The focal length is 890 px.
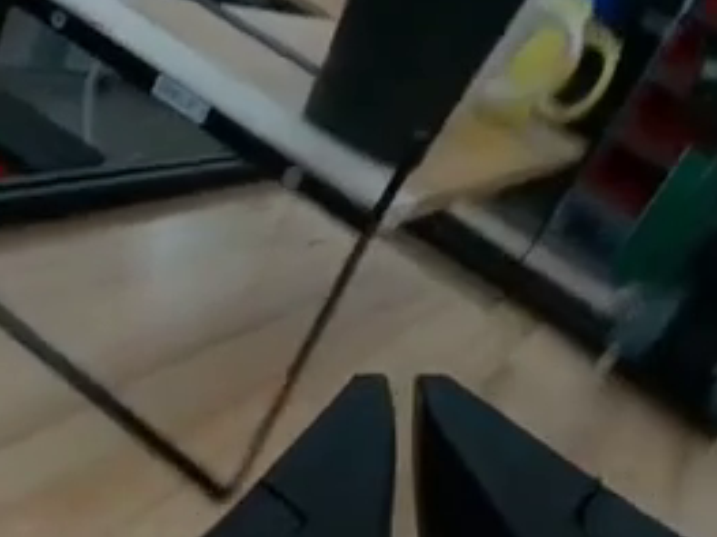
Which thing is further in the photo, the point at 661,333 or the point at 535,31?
the point at 661,333

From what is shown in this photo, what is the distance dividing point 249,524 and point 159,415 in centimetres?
35.0

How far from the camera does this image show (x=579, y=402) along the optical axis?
64.1 cm

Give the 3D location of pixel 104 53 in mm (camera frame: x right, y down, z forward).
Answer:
(-106, -90, 365)

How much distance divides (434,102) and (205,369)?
0.18 m

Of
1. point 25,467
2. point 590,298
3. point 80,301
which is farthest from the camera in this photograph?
point 590,298

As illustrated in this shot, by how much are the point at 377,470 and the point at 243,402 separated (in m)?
0.38

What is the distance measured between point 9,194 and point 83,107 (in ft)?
8.36

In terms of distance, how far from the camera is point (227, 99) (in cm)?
35.5

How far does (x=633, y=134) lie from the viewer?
4029 millimetres

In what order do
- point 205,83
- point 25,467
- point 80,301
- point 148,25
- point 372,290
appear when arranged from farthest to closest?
point 372,290, point 80,301, point 148,25, point 205,83, point 25,467

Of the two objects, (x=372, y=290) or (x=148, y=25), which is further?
(x=372, y=290)

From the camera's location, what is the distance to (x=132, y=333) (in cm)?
44.9

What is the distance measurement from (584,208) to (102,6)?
3946 mm

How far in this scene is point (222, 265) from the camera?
56.5 centimetres

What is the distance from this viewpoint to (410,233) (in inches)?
31.09

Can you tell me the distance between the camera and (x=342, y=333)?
56.4 cm

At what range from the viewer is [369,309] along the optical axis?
2.005 ft

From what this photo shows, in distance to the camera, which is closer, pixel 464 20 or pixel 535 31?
pixel 464 20

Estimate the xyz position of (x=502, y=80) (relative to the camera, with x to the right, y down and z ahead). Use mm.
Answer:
(80, -105, 497)

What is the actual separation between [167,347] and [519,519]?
40.2 centimetres

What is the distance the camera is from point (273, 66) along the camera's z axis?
1.465 feet

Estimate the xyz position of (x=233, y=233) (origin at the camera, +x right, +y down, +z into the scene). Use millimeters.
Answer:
(-88, -24, 614)
